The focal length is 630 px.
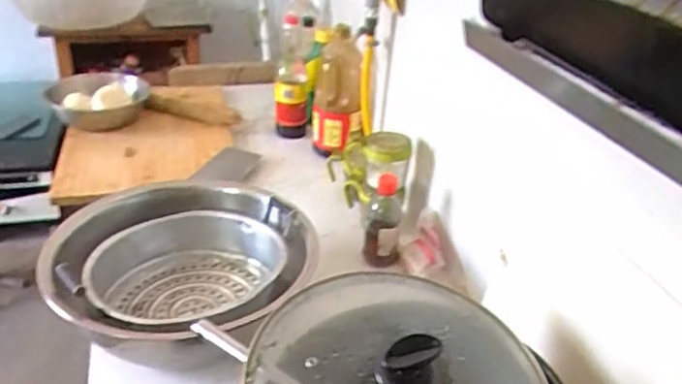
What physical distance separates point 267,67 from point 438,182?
2.925 ft

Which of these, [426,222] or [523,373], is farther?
[426,222]

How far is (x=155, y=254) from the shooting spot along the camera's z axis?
3.357 feet

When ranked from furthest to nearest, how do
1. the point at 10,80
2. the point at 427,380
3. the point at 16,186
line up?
the point at 10,80
the point at 16,186
the point at 427,380

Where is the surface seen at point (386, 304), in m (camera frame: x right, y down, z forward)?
(0.052, 0.130, 0.722)

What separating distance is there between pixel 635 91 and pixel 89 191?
956mm

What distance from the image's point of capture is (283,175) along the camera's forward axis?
4.767 ft

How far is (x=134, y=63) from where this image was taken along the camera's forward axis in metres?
2.39

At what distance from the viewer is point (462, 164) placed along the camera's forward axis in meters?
1.07

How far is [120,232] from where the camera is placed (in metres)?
0.99

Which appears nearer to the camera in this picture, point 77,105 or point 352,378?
point 352,378

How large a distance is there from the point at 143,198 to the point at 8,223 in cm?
143.8

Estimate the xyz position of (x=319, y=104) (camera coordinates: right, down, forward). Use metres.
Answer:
(-0.049, -0.199, 1.423)

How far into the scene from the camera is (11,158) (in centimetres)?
216.8

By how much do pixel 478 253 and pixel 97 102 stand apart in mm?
1008

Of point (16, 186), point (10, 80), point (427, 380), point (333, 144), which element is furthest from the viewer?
point (10, 80)

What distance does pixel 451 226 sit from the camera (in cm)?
104.7

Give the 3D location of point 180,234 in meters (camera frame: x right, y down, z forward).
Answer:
(-0.264, 0.069, 1.034)

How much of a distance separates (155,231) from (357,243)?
0.36 meters

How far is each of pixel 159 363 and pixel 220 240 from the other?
0.835 ft

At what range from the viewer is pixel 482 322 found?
70.1 cm

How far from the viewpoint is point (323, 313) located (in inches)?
28.11

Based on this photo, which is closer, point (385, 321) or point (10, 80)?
point (385, 321)
